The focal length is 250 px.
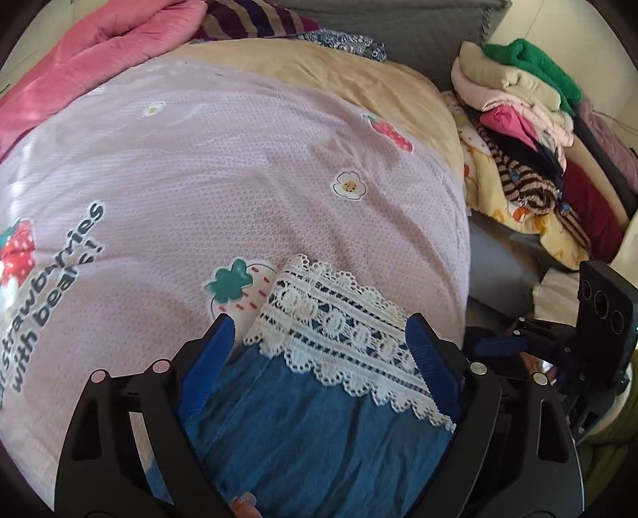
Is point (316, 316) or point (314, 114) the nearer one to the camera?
point (316, 316)

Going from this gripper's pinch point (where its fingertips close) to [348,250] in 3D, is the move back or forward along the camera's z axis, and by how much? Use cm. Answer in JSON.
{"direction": "forward", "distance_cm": 5.7}

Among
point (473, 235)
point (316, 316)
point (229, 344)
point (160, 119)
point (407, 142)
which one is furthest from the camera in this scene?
point (473, 235)

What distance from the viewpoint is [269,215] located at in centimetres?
19.0

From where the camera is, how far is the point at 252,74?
0.324 meters

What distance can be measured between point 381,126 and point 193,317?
0.953 ft

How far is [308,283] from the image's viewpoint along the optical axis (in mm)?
164

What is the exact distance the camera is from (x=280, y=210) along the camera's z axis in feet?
0.639

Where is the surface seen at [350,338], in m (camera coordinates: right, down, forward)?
(0.021, 0.054, 0.148)

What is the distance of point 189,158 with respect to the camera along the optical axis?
199 millimetres

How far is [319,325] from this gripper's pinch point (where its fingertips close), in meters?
0.018

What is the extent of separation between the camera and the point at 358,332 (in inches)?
6.00

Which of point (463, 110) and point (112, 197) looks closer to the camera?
point (112, 197)

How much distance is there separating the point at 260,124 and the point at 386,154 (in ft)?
0.472

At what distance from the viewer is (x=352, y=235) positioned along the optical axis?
0.642 ft

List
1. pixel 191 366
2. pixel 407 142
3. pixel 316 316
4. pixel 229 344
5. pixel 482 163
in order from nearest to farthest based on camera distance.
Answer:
pixel 191 366, pixel 229 344, pixel 316 316, pixel 407 142, pixel 482 163

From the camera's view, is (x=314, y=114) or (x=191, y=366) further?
(x=314, y=114)

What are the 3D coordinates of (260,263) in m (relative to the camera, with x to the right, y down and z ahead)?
(-0.041, 0.007, 0.170)

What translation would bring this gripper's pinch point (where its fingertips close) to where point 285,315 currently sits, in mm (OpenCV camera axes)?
(-20, 3, 14)

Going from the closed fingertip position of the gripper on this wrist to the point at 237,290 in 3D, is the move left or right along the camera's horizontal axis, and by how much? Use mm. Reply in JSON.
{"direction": "left", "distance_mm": 53}

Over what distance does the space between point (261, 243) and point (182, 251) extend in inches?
2.36

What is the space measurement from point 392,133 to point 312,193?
0.156m

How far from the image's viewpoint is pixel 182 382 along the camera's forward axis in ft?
0.207

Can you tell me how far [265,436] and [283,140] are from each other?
25.4cm

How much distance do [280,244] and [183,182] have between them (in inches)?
4.22

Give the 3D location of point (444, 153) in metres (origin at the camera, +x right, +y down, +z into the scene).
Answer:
(0.203, -0.161, 0.332)

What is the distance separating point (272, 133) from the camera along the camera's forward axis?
238 mm
